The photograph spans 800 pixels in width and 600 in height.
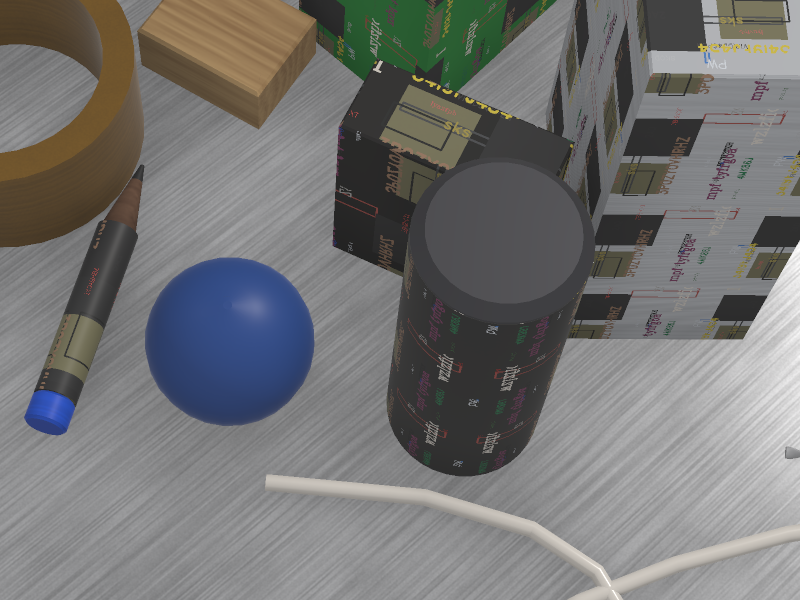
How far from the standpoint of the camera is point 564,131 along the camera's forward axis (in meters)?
0.623

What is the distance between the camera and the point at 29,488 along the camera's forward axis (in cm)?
59.5

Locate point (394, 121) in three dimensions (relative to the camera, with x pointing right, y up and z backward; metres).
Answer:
(-0.002, 0.057, -0.565)

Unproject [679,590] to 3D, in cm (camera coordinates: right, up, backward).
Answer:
(9.4, -9.8, -59.3)

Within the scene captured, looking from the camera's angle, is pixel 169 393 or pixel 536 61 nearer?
pixel 169 393

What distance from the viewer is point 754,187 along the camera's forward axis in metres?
0.531

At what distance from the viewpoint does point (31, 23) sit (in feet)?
2.153

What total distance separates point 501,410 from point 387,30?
15.8 centimetres

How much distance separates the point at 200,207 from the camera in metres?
0.644

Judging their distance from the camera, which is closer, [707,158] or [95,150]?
[707,158]

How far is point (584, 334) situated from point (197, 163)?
0.513 feet

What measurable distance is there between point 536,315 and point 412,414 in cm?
9.7

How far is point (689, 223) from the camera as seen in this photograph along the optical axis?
551mm

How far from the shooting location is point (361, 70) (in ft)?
2.185

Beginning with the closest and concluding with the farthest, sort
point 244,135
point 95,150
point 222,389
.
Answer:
point 222,389
point 95,150
point 244,135

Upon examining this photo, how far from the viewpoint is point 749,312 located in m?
0.612

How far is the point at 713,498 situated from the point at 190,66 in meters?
0.245
